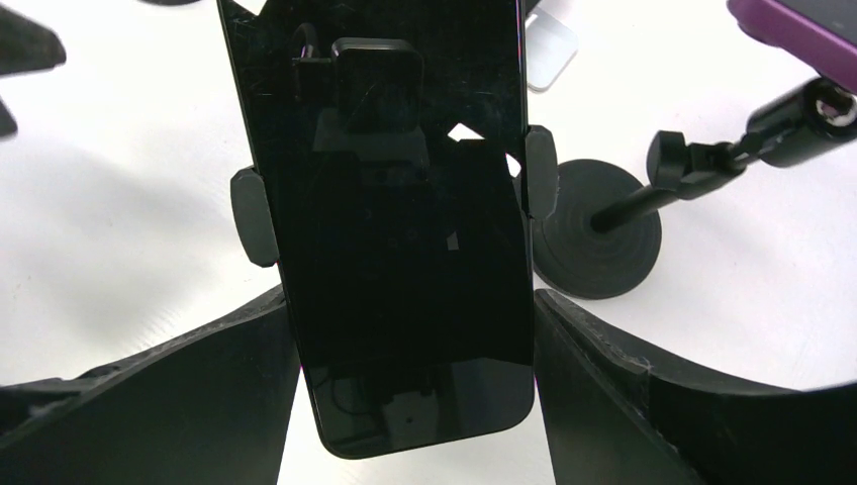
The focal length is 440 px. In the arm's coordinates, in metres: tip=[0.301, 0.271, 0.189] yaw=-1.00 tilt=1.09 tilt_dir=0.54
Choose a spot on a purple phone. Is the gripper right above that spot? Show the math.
Purple phone: pixel (807, 27)
Spot straight below the gripper: (417, 293)
Offset right in the image ~ 0.091 m
Offset up in the image ~ 0.060 m
Image right, in the arm's axes = (cos(yaw), sin(yaw)) = (cos(-1.00), sin(-1.00)) = (0.540, -0.841)
Image up, in the arm's axes = (-sin(yaw), cos(yaw)) = (0.841, 0.540)
Move = offset right * image right + offset up * image up = 0.091 * (0.540, -0.841) + 0.060 * (0.841, 0.540) = (0.100, -0.044) m
Target = tip + move = (0.301, 0.271) + (0.100, -0.044) = (0.401, 0.227) m
Distance to move = sqrt(0.100**2 + (-0.044)**2) = 0.109 m
Lined up (within 0.02 m)? 0.109 >= 0.02, so no
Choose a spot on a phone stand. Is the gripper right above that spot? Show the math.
Phone stand: pixel (596, 241)
Spot straight below the gripper: (417, 293)
Offset right in the image ~ 0.144 m
Offset up in the image ~ 0.057 m
Image right, in the arm's axes = (cos(yaw), sin(yaw)) = (cos(-1.00), sin(-1.00)) = (0.540, -0.841)
Image up, in the arm's axes = (-sin(yaw), cos(yaw)) = (0.841, 0.540)
Move = offset right * image right + offset up * image up = 0.144 * (0.540, -0.841) + 0.057 * (0.841, 0.540) = (0.126, -0.090) m
Target = tip + move = (0.301, 0.271) + (0.126, -0.090) = (0.427, 0.181) m
Distance to move = sqrt(0.126**2 + (-0.090)**2) = 0.155 m
Lined up (within 0.02 m)? 0.155 >= 0.02, so no
